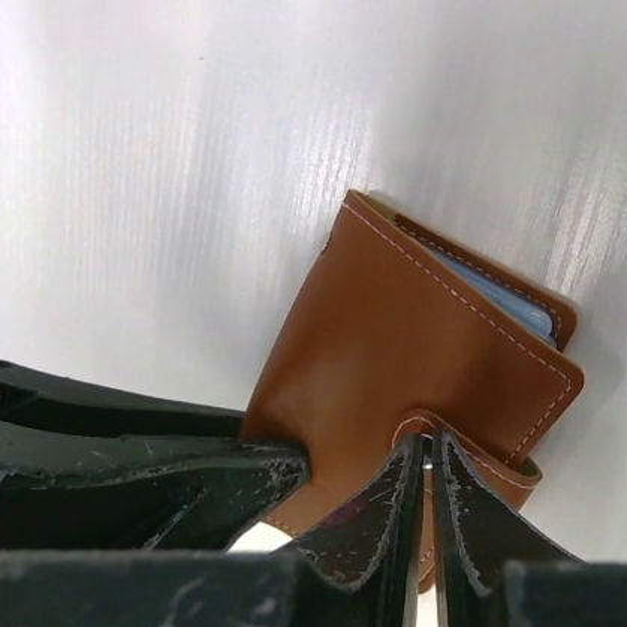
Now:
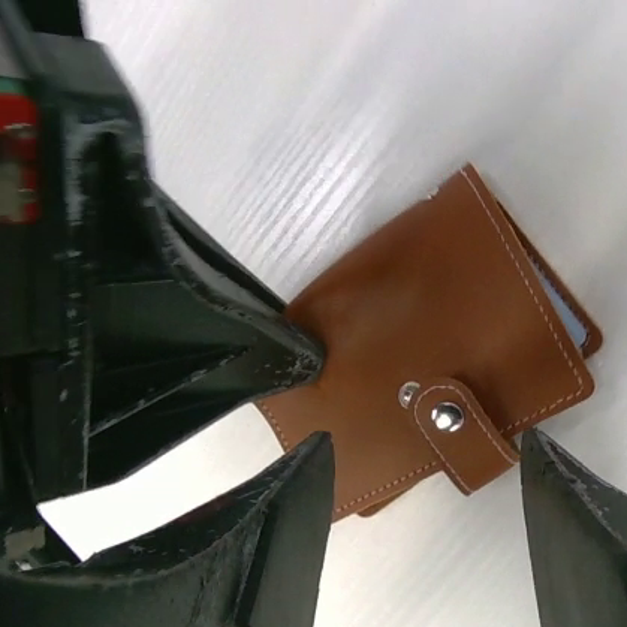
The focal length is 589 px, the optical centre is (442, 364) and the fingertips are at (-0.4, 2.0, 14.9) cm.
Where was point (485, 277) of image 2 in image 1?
[413, 304]
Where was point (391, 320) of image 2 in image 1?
[345, 390]
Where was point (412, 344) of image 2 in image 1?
[376, 405]
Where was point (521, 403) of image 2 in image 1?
[512, 424]
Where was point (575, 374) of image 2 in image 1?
[554, 371]
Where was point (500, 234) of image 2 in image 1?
[405, 253]
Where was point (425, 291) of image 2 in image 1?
[363, 343]
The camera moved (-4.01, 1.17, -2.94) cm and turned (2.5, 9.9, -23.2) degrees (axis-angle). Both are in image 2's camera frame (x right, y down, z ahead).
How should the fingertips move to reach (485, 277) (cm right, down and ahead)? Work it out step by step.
In image 1: (413, 304)
Lens distortion: small
With the camera's turn undone = (413, 304) rotated by (-2.5, -9.9, 23.2) degrees = (334, 301)
Shift in x = 334 - 485 = -151 px
Pixels from centre = 334 - 442 = -108 px
Depth = (focal length * move right - pixels from centre * move ahead) / shift = (589 * (-4.01) - (-108) * (-2.94)) / (-151) = (-2361.89 - 317.52) / (-151) = -2679.41 / (-151) = 17.7 cm
Right of the camera = (x - centre x) * depth / focal length = (485 - 442) * 17.7 / 589 = 1.3 cm
Down from the camera = (y - centre y) * depth / focal length = (277 - 364) * 17.7 / 589 = -2.6 cm
From the fingertips = (right, down, depth) - fingertips = (1.3, -2.6, 17.7) - (-0.4, 2.0, 14.9) = (1.7, -4.6, 2.8) cm
Between the fingers? no
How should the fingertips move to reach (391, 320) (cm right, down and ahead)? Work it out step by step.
In image 1: (345, 390)
Lens distortion: small
With the camera's turn undone = (345, 390) rotated by (-2.5, -9.9, 23.2) degrees = (231, 354)
Shift in x = 231 - 391 = -160 px
Pixels from centre = 231 - 442 = -211 px
Depth = (focal length * move right - pixels from centre * move ahead) / shift = (589 * (-4.01) - (-211) * (-2.94)) / (-160) = (-2361.89 - 620.34) / (-160) = -2982.23 / (-160) = 18.6 cm
Right of the camera = (x - centre x) * depth / focal length = (391 - 442) * 18.6 / 589 = -1.6 cm
Down from the camera = (y - centre y) * depth / focal length = (320 - 364) * 18.6 / 589 = -1.4 cm
From the fingertips = (right, down, depth) - fingertips = (-1.6, -1.4, 18.6) - (-0.4, 2.0, 14.9) = (-1.2, -3.4, 3.7) cm
Between the fingers? no
